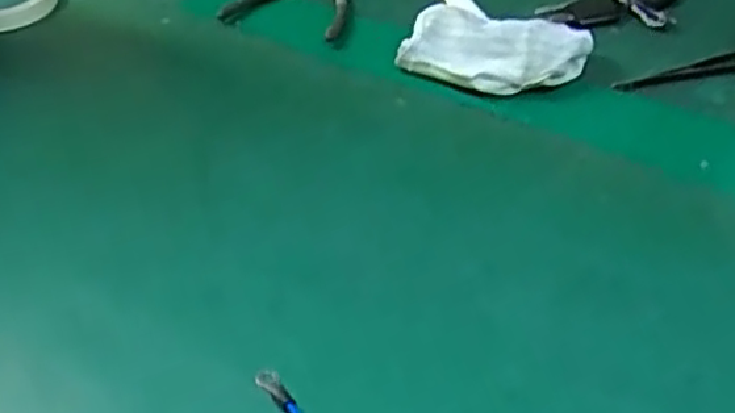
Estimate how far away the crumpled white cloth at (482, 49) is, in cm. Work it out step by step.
Edge pixels: (402, 40), (584, 69)
Actual size ~ 13.2 cm
Size in the image = sqrt((584 - 402)**2 + (69 - 40)**2) = 184 px
Focal length ~ 810 px
Depth = focal length * actual size / size in the image = 810 * 13.2 / 184 = 58.1 cm
